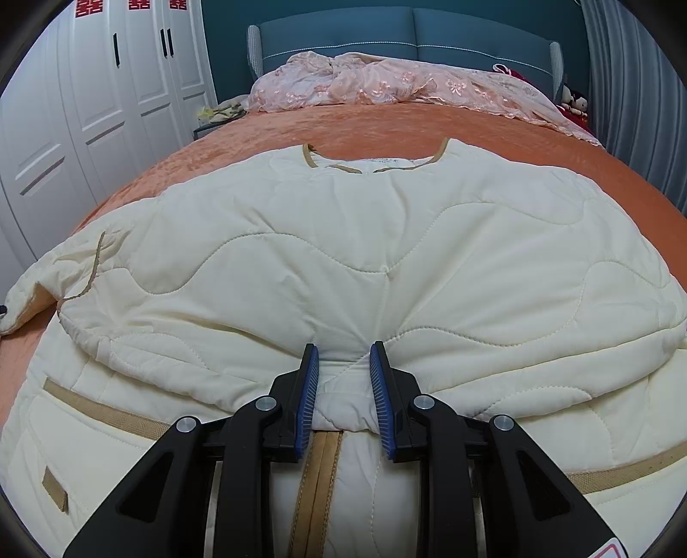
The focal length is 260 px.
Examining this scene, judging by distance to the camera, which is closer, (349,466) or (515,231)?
(349,466)

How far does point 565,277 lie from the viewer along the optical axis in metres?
0.101

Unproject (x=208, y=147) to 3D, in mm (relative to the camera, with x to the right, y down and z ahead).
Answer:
(-344, -355, 537)

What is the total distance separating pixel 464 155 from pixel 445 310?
0.203 m

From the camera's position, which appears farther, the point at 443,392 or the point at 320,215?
the point at 320,215

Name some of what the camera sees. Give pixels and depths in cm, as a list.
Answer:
- orange velvety bedspread [365, 125]: 49.6 cm

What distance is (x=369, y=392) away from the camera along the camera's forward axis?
10.0 cm

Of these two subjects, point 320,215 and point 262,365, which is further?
point 320,215

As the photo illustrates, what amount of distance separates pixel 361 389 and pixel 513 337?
68 mm

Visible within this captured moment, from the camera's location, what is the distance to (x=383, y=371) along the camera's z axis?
3.72 inches

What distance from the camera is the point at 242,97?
1228mm

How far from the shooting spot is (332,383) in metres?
0.107

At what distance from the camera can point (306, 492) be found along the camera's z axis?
0.229 feet

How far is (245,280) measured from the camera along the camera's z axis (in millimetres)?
128

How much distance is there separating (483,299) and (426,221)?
0.053m

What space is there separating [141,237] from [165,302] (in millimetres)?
66

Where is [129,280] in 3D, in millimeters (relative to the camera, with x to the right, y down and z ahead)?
(-145, -6, 136)

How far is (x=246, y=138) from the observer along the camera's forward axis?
20.88 inches
